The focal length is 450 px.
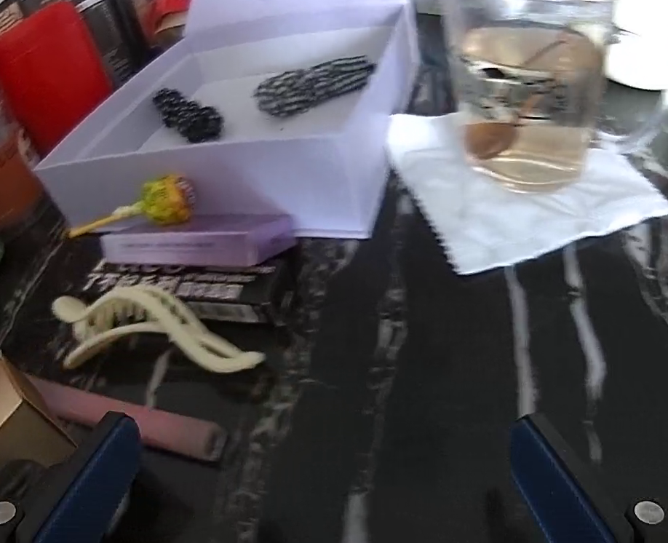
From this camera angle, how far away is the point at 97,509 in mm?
78

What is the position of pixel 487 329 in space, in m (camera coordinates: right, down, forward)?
(0.061, 0.023, 0.171)

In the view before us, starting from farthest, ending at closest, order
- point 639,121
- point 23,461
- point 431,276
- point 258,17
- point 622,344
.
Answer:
point 258,17
point 639,121
point 431,276
point 622,344
point 23,461

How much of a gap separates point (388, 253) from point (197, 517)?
0.464 feet

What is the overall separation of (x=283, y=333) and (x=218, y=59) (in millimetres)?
323

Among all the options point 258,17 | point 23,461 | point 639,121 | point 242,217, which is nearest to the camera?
point 23,461

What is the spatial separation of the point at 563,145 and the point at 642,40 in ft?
0.570

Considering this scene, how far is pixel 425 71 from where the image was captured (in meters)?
0.344

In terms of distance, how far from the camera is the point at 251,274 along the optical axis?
0.626ft

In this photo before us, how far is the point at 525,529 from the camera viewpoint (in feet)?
0.383

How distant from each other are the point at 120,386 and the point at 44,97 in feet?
0.906

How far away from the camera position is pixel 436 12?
17.75 inches

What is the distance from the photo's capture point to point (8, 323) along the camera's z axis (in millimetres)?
237

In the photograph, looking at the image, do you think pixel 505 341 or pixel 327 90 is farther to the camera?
pixel 327 90

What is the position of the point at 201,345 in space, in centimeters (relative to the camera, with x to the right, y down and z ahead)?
(-5.3, 2.9, 17.1)

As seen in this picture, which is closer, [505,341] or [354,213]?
[505,341]

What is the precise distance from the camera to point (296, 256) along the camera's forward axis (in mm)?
221

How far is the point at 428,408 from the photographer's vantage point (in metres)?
0.154

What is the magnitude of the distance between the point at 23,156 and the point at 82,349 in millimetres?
219

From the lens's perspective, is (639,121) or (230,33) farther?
(230,33)

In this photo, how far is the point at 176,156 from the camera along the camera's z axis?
0.692 ft

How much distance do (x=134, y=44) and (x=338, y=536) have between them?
49.2cm

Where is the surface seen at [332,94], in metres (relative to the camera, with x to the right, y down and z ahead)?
(-0.001, -0.135, 0.323)
